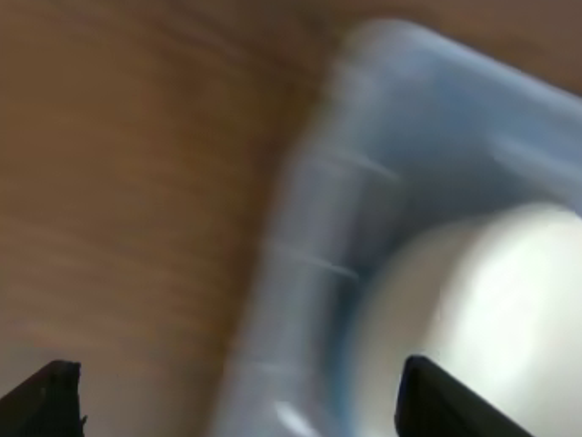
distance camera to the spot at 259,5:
14.5 in.
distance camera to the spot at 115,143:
12.8 in.
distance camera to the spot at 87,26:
12.9 in.
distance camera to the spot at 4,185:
11.8 in.
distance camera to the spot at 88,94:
12.7 in.
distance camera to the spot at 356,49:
15.3 in.
